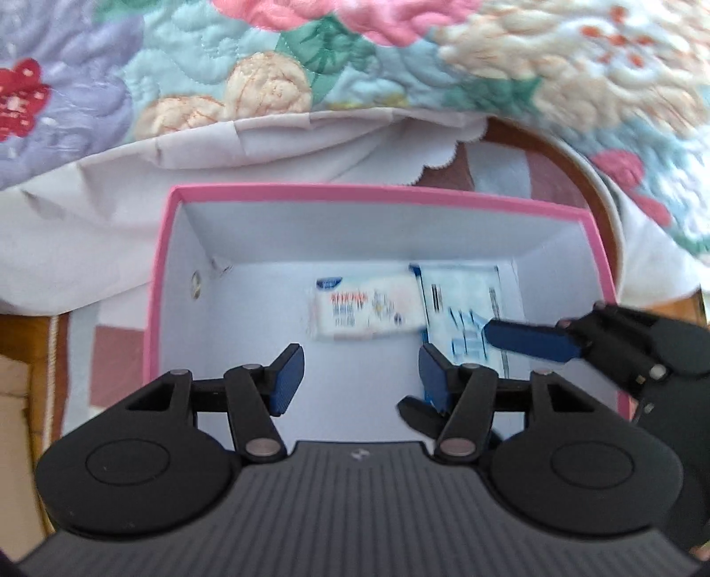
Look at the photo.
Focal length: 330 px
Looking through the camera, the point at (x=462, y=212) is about 19.7cm away.
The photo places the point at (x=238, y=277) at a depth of 23.9cm.
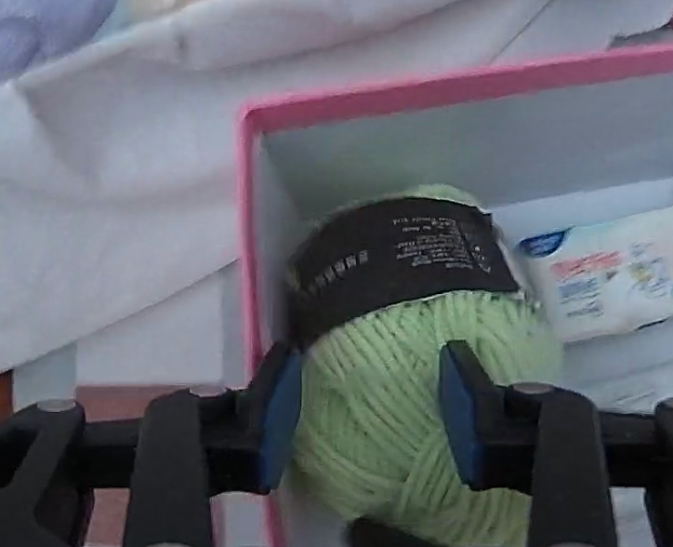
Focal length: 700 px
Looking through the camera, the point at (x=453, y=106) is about 19.0cm away.
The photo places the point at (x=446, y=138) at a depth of 20.6cm.
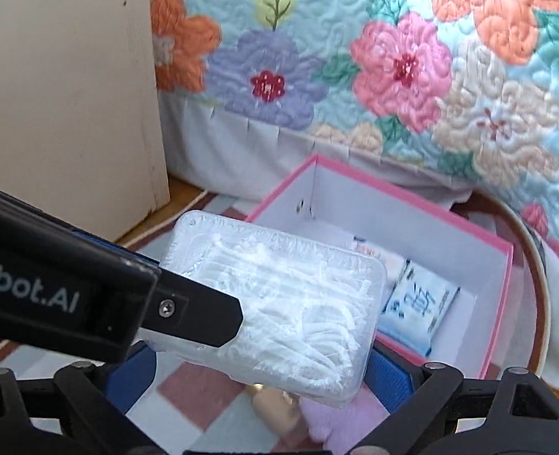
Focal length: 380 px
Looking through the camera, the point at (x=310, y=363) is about 11.6cm away.
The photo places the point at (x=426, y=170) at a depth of 47.4cm.
